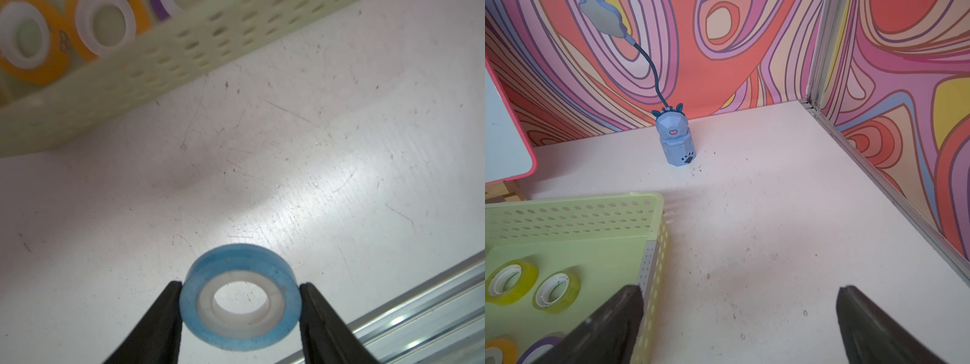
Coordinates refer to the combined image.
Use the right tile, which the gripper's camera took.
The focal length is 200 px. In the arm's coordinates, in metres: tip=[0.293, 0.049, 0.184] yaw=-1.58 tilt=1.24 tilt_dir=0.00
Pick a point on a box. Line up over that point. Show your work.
Box: at (565, 214)
Where the gripper would land: (748, 354)
Error right in the picture ~ -0.246 m
Error up in the picture ~ 0.130 m
Picture right, in the arm's axes = (cos(yaw), sin(yaw)) = (cos(-1.58), sin(-1.58)) = (-0.009, -1.000)
Picture up, in the arm's axes = (-sin(yaw), cos(yaw)) = (1.000, -0.009)
Move = error right * picture right + error up * picture up = -0.246 * (-0.009, -1.000) + 0.130 * (1.000, -0.009) = (0.132, 0.245) m
Target = tip + move = (0.293, 0.049) + (0.132, 0.245) = (0.425, 0.294) m
Length of the move = sqrt(0.132**2 + 0.245**2) = 0.278 m
Already lined up (within 0.02 m)? 0.278 >= 0.02, so no
